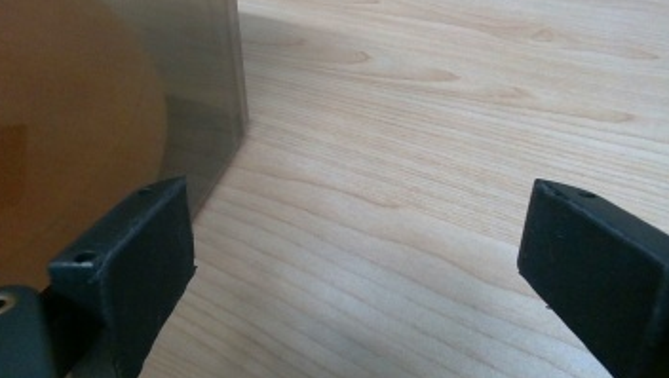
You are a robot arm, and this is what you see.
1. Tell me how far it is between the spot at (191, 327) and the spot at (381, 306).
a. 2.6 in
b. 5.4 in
a
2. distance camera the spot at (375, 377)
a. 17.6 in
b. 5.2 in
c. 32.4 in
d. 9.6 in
b
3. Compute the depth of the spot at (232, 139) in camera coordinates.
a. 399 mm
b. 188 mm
b
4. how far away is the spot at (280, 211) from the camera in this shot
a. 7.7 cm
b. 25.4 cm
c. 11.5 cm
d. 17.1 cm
d
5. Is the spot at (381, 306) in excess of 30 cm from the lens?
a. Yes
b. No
b
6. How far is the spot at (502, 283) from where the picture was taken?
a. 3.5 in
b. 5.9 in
b
